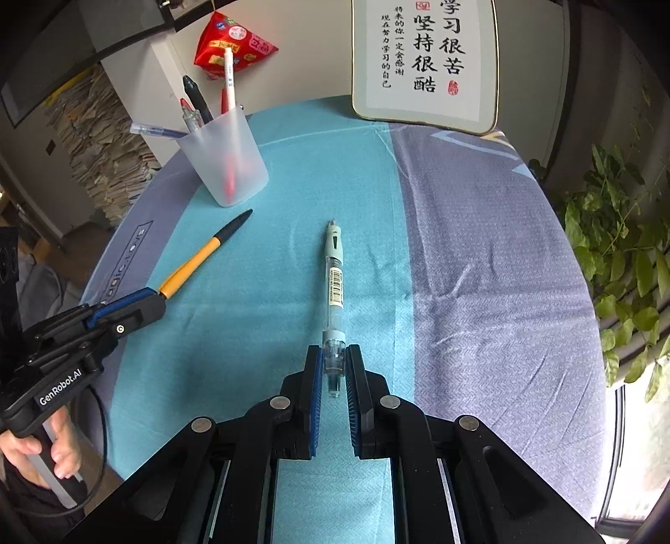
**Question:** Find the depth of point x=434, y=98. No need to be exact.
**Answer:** 9 inches

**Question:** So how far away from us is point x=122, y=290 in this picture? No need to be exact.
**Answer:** 9 inches

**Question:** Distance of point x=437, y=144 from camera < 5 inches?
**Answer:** no

